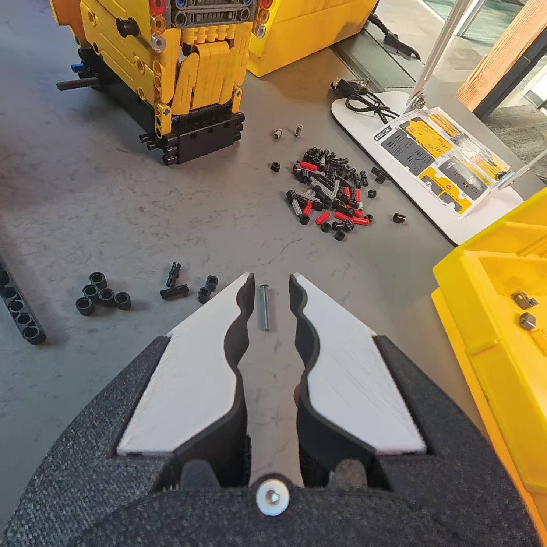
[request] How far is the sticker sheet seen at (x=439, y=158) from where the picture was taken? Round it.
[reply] Estimated at 33 cm.
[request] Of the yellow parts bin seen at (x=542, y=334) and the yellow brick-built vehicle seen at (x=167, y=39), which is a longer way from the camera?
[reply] The yellow parts bin is the farther one.
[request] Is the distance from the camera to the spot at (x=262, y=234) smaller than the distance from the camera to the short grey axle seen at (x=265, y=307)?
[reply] No.
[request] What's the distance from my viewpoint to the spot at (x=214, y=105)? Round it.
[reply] Roughly 23 cm from the viewpoint.
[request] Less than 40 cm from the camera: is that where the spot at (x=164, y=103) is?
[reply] Yes.
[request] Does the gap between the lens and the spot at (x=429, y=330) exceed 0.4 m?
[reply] No.
